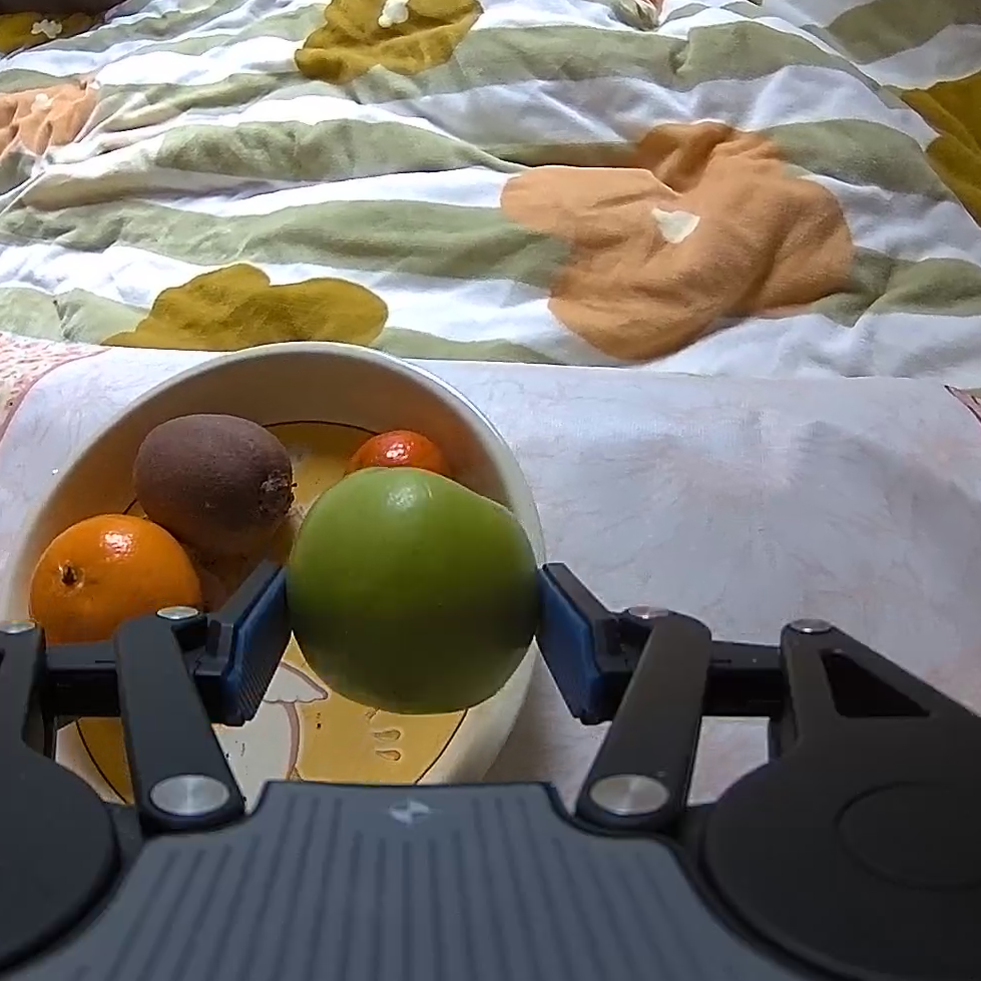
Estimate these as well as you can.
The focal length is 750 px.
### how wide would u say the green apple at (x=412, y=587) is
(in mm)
around 43 mm

